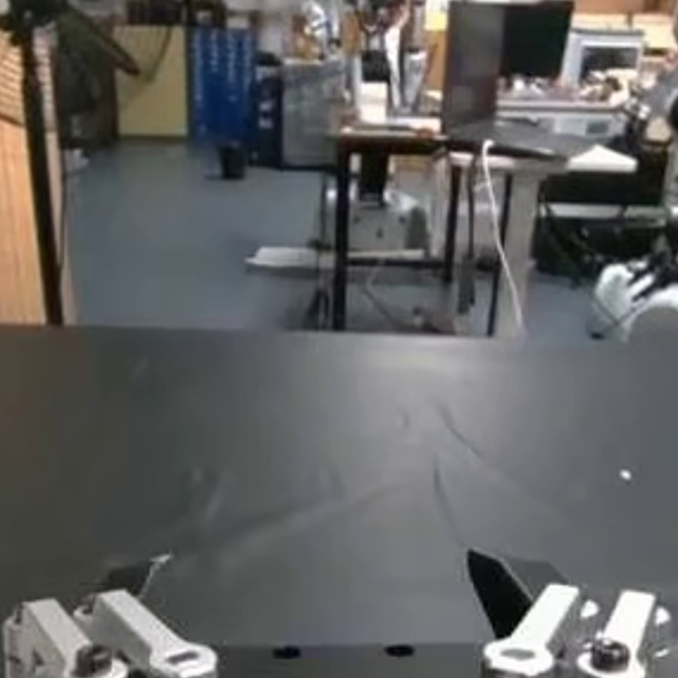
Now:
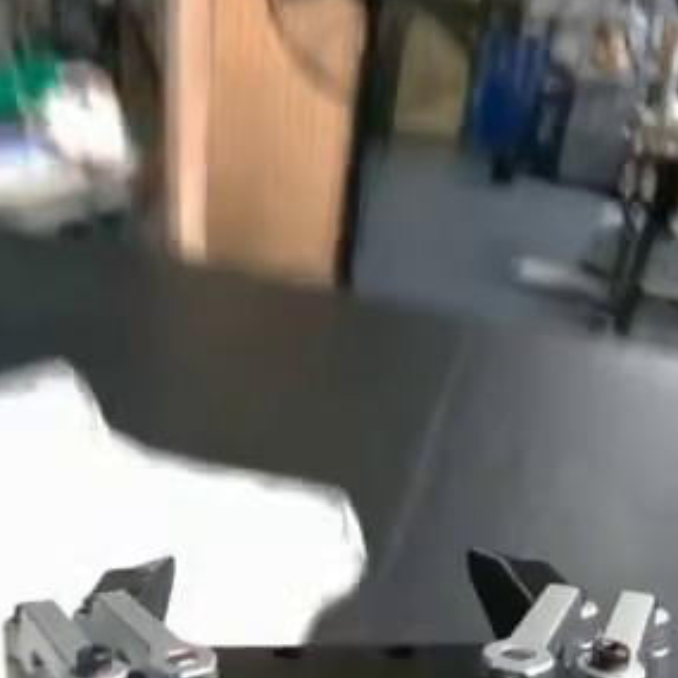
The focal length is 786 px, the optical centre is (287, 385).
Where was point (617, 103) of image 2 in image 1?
[323, 89]
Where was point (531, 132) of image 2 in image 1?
[252, 123]
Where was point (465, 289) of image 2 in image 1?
[205, 283]
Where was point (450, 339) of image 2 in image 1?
[59, 352]
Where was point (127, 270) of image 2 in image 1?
out of view
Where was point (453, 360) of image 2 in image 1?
[56, 372]
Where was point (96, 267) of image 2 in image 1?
out of view
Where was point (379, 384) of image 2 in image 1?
out of view
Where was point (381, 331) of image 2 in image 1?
out of view
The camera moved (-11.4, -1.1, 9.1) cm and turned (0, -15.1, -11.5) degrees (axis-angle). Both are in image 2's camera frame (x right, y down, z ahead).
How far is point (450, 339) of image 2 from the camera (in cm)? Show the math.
In image 1: (59, 352)
Lens distortion: small
Without the rotation = (59, 352) rotated by (0, 15.1, 11.5) degrees = (281, 330)
Parallax in x = 281 − 450 = -169 px
Pixels from centre = 281 − 287 = -6 px
Depth = (focal length × move right − pixels from centre × move ahead) ÷ parallax = (786 × (-11.4) − (-6) × 9.1) ÷ (-169) = (-8960.4 − (-54.6)) ÷ (-169) = -8905.8 ÷ (-169) = 52.7 cm
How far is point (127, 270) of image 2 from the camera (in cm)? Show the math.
In image 1: out of view, so can't triangulate
Estimated depth ≈ 59.6 cm
